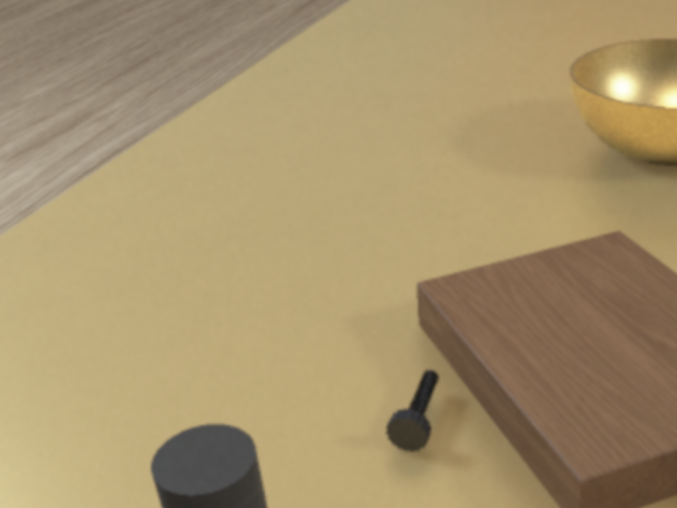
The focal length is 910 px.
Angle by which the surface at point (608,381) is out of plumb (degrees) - 90°
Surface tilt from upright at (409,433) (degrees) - 0°
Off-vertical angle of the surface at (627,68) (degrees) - 20°
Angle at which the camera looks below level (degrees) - 29°
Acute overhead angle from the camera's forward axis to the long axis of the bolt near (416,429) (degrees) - 22°
